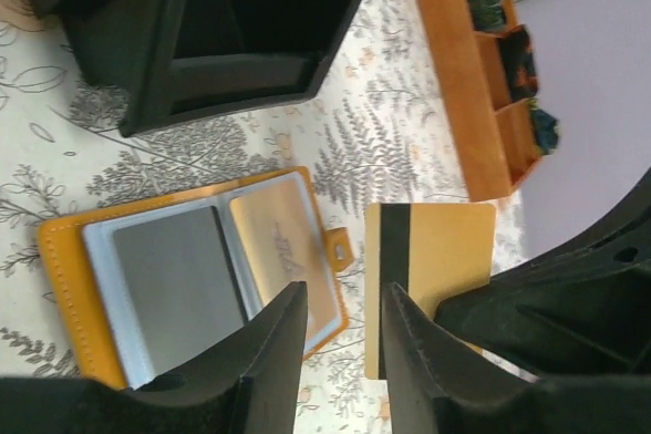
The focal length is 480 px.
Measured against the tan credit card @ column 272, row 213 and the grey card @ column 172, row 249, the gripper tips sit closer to the grey card.
